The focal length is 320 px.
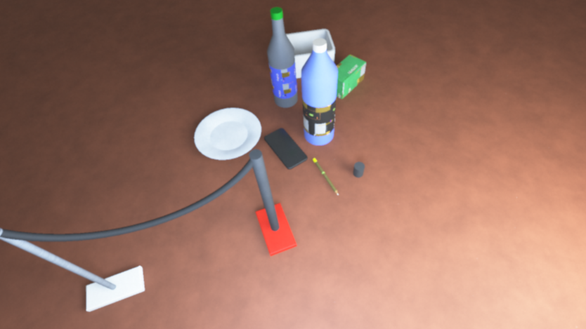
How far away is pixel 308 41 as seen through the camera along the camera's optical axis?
3.717 ft

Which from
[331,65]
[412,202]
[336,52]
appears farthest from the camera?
[336,52]

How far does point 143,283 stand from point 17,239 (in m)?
0.31

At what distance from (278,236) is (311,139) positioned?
30.1 cm

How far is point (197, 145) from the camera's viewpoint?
3.104ft

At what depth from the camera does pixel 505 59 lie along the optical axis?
1.10 m

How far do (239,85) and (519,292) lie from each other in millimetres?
958

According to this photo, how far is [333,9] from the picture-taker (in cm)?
132.9

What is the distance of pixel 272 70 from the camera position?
0.92 meters

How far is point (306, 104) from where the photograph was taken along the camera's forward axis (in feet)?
2.70

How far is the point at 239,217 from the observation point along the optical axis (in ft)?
2.71

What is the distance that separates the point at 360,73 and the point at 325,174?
38.1 cm

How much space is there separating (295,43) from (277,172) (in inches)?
19.90

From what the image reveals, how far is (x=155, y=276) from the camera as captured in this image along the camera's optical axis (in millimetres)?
754

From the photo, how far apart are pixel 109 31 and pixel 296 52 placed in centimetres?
78.5

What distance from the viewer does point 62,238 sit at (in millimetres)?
526

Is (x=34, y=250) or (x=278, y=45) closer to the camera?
(x=34, y=250)

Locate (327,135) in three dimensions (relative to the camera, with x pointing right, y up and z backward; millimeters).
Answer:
(96, 83, -910)

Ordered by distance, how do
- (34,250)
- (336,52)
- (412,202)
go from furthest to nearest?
(336,52) → (412,202) → (34,250)

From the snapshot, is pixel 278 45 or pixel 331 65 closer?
pixel 331 65

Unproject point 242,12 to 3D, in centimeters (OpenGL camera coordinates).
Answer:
(-21.1, 63.3, -135.7)

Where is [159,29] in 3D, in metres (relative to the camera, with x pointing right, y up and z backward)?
(-0.538, 0.542, -1.320)

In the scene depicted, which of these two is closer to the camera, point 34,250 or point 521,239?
point 34,250
